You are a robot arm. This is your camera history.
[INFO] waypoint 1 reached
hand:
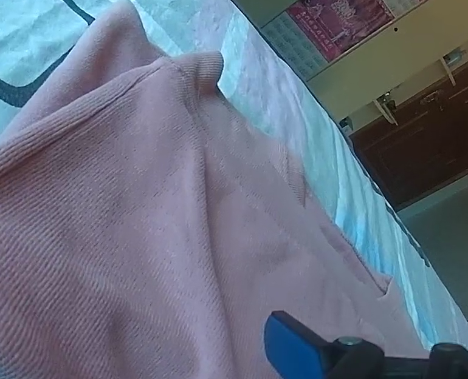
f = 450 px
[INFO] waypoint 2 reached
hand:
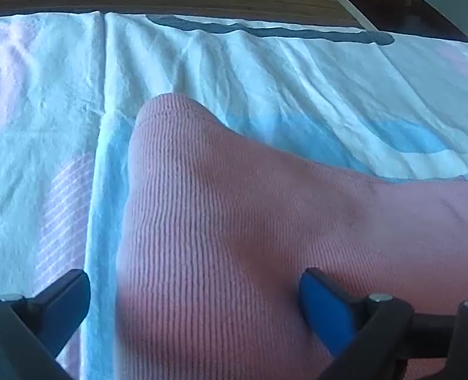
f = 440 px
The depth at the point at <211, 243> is 145 mm.
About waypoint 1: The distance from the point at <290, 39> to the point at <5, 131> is 2447 mm.
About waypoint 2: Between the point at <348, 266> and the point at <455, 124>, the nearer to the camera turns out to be the point at <348, 266>.
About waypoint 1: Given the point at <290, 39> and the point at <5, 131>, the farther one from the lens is the point at <290, 39>.
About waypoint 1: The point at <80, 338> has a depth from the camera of 128 mm.
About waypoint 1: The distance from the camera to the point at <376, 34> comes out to 2357 mm.
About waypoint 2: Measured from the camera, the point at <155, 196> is 158 mm away.
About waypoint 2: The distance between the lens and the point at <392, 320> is 91 mm.
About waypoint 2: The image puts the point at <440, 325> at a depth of 92 mm.
